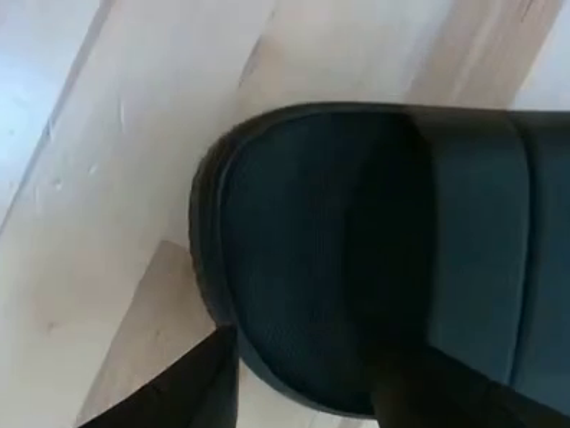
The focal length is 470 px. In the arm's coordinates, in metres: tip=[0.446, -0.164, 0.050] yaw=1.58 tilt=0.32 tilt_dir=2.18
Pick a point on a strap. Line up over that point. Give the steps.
Strap: at (297, 366)
Going straight down, the gripper lands at: (276, 316)
Error right in the image: about 0.006 m
Error up in the image: about -0.016 m
Image right, in the arm's axes = (cos(yaw), sin(yaw)) = (cos(1.58), sin(1.58)) = (-0.009, 1.000)
Image up, in the arm's axes = (-sin(yaw), cos(yaw)) = (-1.000, -0.009)
Move = error right * image right + error up * image up = 0.006 * (-0.009, 1.000) + (-0.016) * (-1.000, -0.009) = (0.016, 0.006) m
Goal = tip + move = (0.446, -0.164) + (0.016, 0.006) = (0.462, -0.158) m
Distance to move = sqrt(0.016^2 + 0.006^2) = 0.017 m
Lined up already (within 0.02 m)? 0.017 < 0.02, so yes
